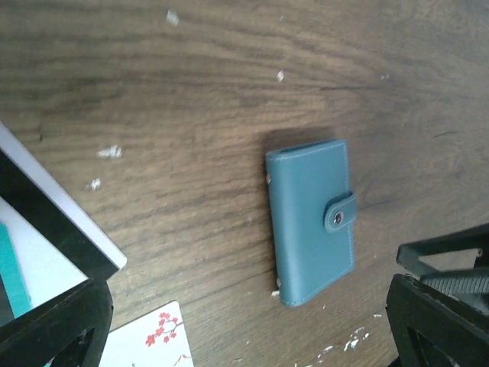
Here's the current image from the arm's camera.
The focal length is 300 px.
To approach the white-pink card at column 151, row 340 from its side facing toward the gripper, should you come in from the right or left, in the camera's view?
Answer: right
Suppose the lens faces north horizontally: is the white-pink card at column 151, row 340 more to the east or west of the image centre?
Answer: west
